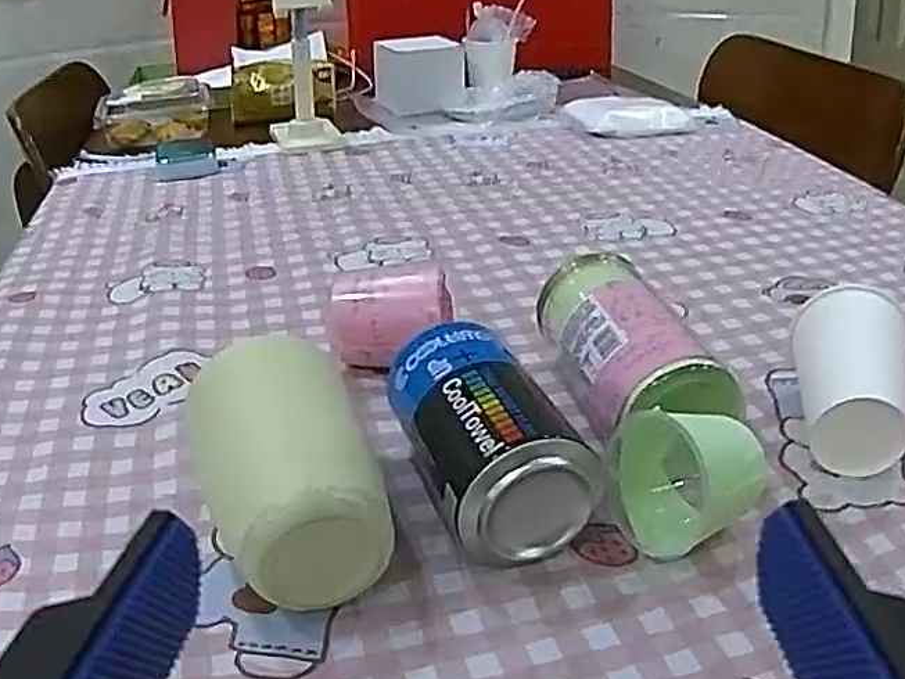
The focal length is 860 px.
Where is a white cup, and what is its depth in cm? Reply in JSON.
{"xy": [848, 337], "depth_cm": 40.7}
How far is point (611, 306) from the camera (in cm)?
43.0
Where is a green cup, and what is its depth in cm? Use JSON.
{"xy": [693, 475], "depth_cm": 33.2}
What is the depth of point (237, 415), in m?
0.33
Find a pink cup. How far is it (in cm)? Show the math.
Location: (379, 306)
Edge pixels: (325, 325), (452, 311)
Apparent span = √((452 − 325)² + (325 − 311)²) = 128 px
Real span ≈ 7.3 cm
Depth = focal length × real span ÷ apparent span = 860 × 7.3 ÷ 128 = 49.0 cm
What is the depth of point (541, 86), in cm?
101.1
